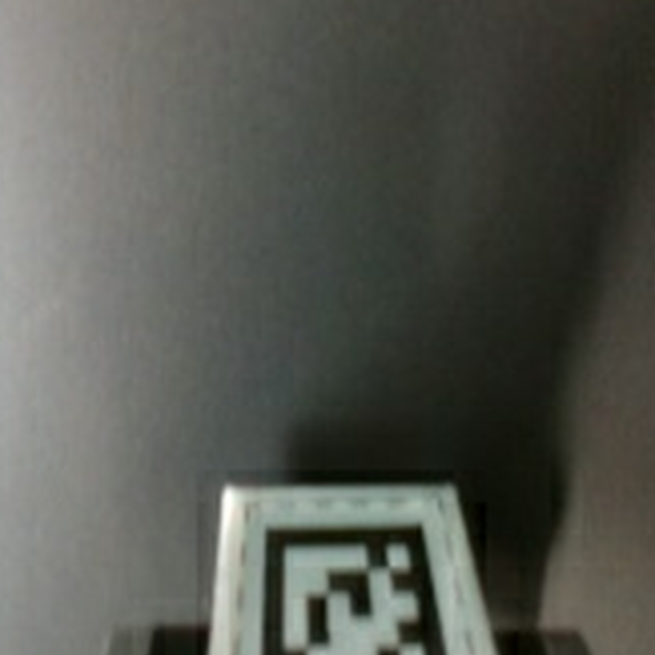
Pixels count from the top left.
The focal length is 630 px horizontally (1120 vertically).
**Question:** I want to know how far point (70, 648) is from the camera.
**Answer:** 0.101 meters.

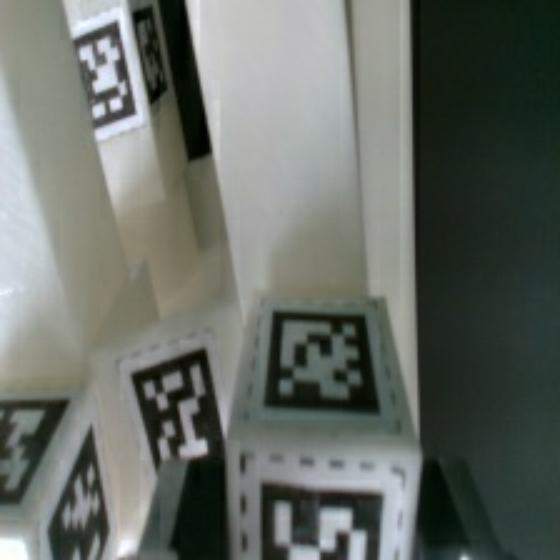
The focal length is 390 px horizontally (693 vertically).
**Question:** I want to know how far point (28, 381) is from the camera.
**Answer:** 0.099 meters.

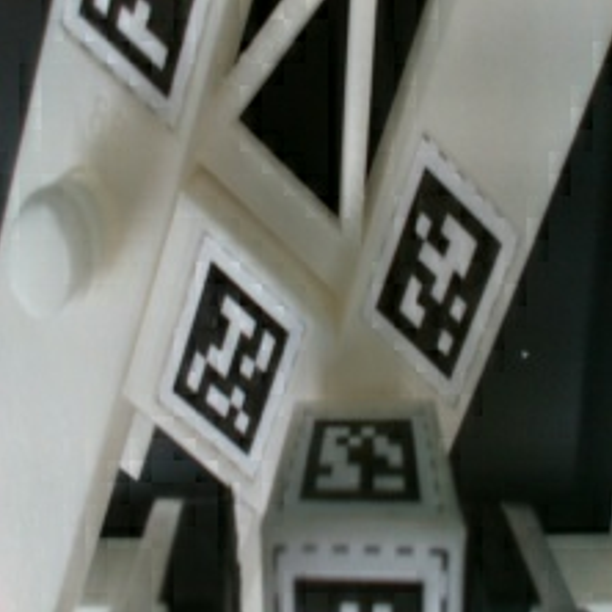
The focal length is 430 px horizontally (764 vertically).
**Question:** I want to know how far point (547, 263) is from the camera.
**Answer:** 0.194 meters.

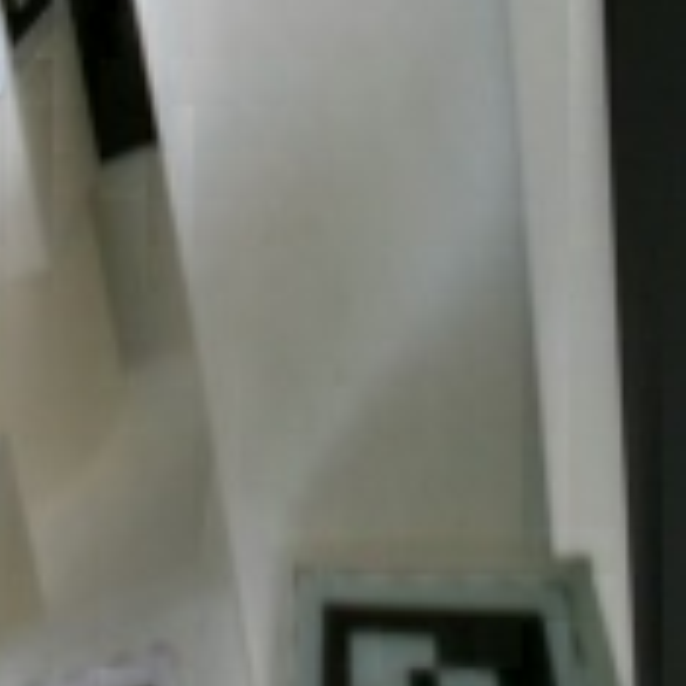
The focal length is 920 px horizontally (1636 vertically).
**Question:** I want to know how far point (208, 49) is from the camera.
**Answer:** 0.080 meters.

